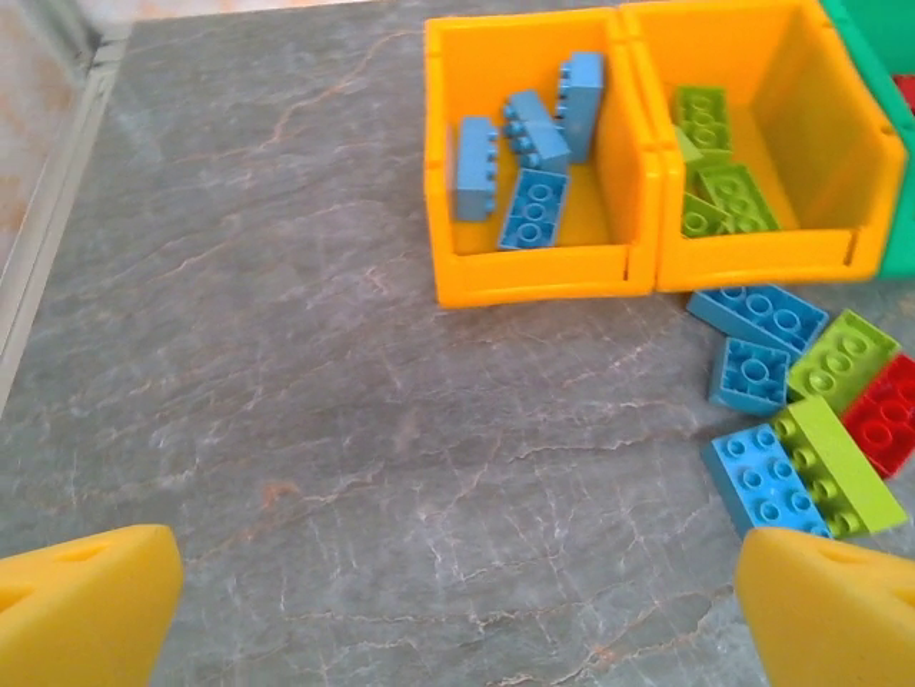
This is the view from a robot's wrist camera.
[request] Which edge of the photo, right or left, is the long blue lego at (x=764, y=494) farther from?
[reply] Left
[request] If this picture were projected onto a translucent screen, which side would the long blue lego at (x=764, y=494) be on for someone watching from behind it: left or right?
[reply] Left
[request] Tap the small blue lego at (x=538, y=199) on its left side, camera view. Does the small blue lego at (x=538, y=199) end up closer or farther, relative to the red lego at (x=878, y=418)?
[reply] Closer
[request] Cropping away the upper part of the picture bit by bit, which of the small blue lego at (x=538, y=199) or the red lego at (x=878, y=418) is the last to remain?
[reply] The red lego
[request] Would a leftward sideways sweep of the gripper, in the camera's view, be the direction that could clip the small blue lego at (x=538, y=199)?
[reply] No
